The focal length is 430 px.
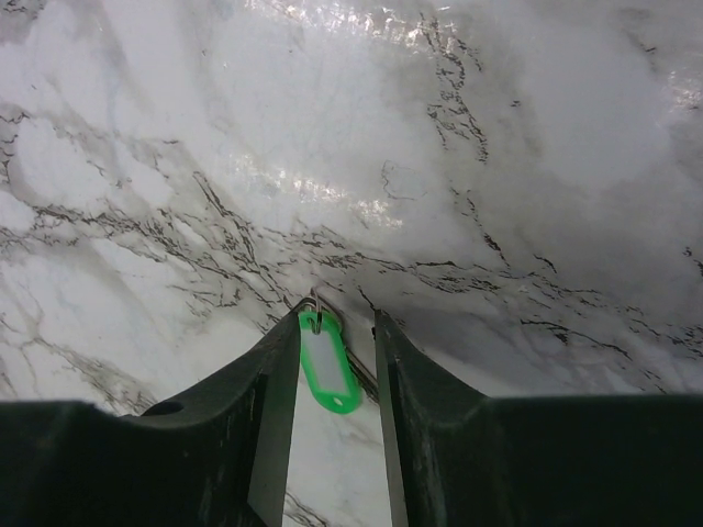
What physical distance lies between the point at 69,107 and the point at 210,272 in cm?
9.7

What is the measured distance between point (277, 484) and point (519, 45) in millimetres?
124

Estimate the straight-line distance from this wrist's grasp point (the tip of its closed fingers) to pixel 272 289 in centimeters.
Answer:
3.9

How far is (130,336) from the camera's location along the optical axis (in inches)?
9.30

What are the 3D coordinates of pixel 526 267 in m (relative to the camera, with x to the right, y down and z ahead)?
(0.051, 0.000, 0.127)

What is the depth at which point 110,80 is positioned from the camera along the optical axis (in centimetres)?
17.2

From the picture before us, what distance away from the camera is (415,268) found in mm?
144

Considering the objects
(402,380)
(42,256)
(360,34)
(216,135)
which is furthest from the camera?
(42,256)

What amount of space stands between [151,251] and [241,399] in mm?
146

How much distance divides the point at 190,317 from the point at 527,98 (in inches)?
6.70

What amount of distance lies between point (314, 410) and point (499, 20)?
0.528 feet

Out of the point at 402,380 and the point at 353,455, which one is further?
the point at 353,455

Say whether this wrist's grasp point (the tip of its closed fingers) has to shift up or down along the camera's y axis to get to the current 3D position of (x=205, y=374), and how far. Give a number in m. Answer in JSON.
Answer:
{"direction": "down", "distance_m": 0.036}

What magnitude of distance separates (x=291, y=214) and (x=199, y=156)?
0.045m

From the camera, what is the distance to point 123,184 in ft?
0.630

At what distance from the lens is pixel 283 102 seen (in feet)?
0.466

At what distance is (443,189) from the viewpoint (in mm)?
130

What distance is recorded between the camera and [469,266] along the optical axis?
0.443 feet

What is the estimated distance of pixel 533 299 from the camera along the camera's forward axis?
0.426 feet

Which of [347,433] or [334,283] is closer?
[334,283]

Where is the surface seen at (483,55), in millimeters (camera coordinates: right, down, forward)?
(34, -55, 112)

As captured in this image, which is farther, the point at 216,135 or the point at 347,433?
the point at 347,433

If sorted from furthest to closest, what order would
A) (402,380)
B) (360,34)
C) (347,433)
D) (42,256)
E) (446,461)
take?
(42,256) → (347,433) → (360,34) → (402,380) → (446,461)

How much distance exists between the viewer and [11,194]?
236 millimetres

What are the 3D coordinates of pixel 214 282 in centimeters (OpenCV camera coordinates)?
(-6.1, 0.7, 19.0)

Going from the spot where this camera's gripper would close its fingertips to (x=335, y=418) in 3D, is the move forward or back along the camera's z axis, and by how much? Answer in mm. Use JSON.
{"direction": "forward", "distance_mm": 39}

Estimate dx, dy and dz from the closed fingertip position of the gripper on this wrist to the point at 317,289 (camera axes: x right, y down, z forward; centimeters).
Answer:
(-0.8, -1.1, 1.6)
